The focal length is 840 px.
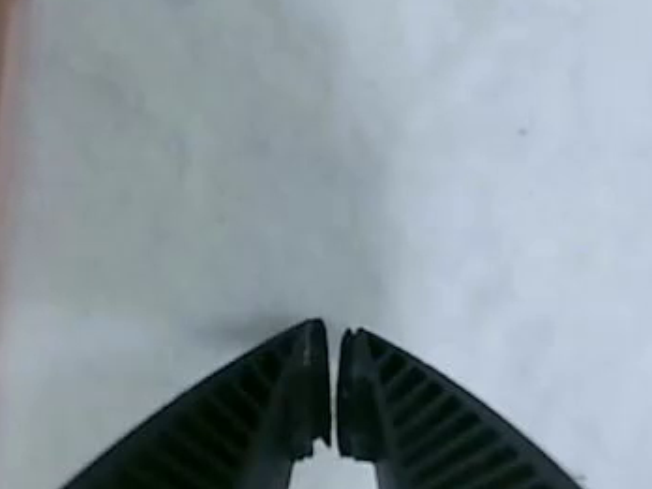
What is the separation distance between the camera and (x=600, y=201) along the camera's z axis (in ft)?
0.371

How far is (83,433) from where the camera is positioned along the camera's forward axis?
131 mm

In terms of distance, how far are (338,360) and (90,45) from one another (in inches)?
2.13

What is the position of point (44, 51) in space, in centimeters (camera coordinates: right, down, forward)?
(-3.6, -2.5, 11.0)

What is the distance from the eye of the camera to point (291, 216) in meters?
0.117

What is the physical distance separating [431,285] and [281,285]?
2.1 centimetres

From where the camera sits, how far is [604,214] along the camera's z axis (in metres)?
0.114

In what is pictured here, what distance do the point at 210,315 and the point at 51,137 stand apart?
0.107ft

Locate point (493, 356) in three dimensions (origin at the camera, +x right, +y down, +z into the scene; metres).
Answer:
(0.024, 0.016, 0.122)

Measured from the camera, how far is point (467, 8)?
106mm

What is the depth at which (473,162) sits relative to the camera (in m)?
0.112

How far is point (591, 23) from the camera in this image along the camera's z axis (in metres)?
0.105

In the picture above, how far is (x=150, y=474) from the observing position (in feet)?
0.306

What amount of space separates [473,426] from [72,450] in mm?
65

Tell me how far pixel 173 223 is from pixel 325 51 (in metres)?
0.032

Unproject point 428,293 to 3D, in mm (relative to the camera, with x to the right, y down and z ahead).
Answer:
(15, 7, 120)

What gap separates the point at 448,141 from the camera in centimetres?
11.2
